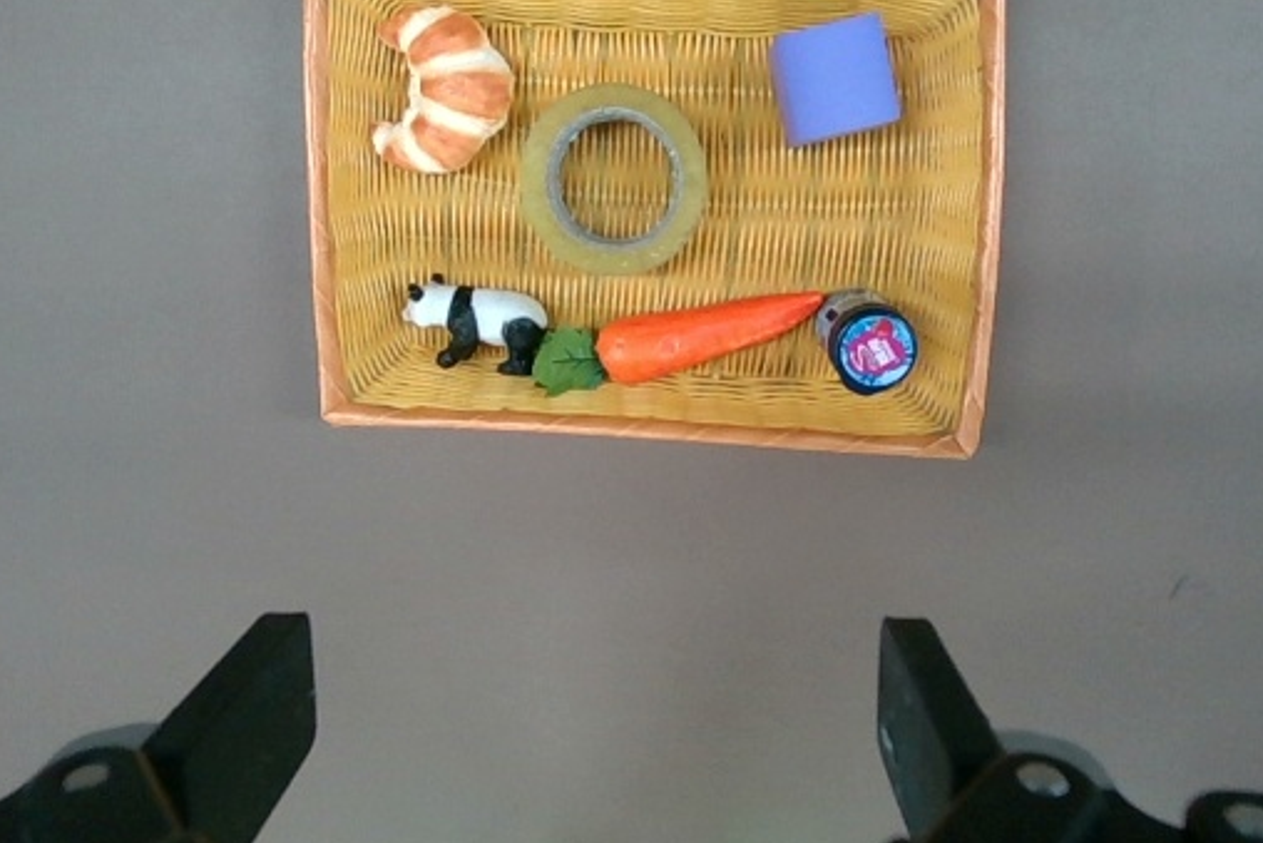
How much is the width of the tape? 11.2 cm.
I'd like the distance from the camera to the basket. 61.3 cm.
